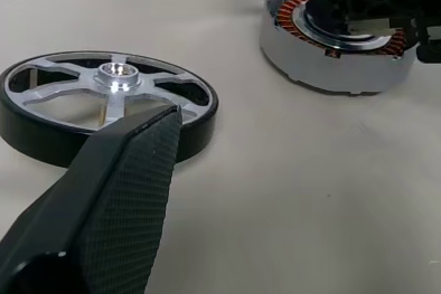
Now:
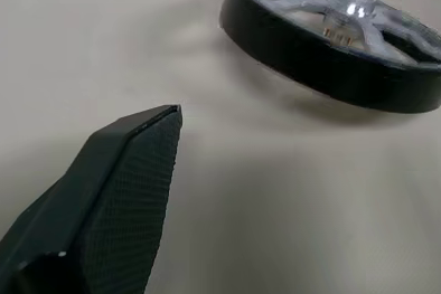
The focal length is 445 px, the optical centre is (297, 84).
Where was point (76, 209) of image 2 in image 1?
on the gripper
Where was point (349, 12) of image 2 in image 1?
[113, 90]
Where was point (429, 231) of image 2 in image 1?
[171, 267]
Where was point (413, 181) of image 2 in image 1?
[170, 224]
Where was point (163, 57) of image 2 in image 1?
out of view
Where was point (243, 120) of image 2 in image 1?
[28, 195]
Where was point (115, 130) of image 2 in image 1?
on the gripper
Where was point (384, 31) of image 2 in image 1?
[149, 98]
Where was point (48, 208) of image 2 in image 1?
on the gripper
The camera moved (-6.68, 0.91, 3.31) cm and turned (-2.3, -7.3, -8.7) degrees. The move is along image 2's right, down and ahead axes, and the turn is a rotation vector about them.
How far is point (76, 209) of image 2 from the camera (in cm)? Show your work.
In image 1: it moves with the camera, so can't triangulate
Depth by eye ≈ 6.0 cm
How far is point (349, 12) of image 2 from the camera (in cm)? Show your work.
In image 1: (113, 90)
Lens distortion: small
Without the rotation = (113, 90) rotated by (2.3, 7.3, 8.7) degrees = (178, 50)
Parallax in x = 178 - 349 = -171 px
Pixels from centre = 178 - 297 = -119 px
Depth = (focal length · move right - pixels from centre · move ahead) / parallax = (445 · (-6.68) - (-119) · 3.31) / (-171) = (-2972.6 - (-393.89)) / (-171) = -2578.71 / (-171) = 15.1 cm
